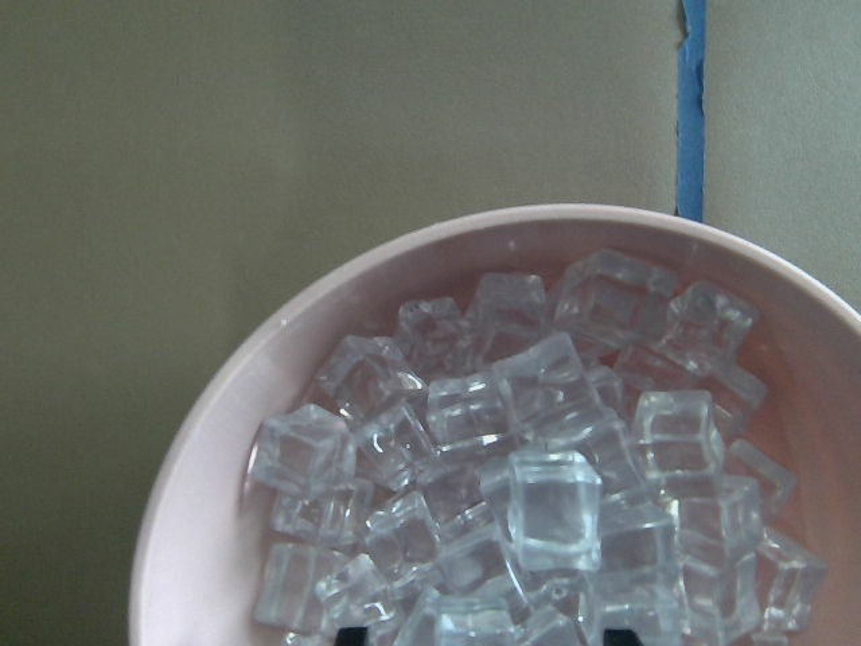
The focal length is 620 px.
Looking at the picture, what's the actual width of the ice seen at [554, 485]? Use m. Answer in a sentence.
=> A gripper closing on the ice seen at [554, 485] needs an opening of about 0.022 m.
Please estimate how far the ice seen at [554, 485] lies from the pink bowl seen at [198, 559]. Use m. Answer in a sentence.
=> The Euclidean distance from the ice seen at [554, 485] to the pink bowl seen at [198, 559] measures 0.098 m.
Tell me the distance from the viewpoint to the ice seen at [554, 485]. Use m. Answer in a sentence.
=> Relative to the camera, the ice seen at [554, 485] sits at a depth of 0.158 m.
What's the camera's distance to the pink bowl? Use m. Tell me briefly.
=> The depth at the pink bowl is 0.168 m.
